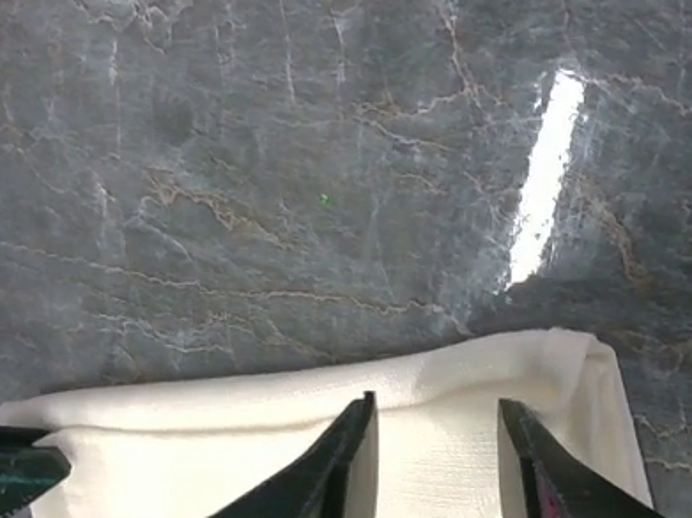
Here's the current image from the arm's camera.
The cloth seen at 160,451: how far in front of the fingers, along the direction the hand points? A rough figure will do. 4 centimetres
Do you need to move left to be aligned with the cloth seen at 160,451? (Y/N) Y
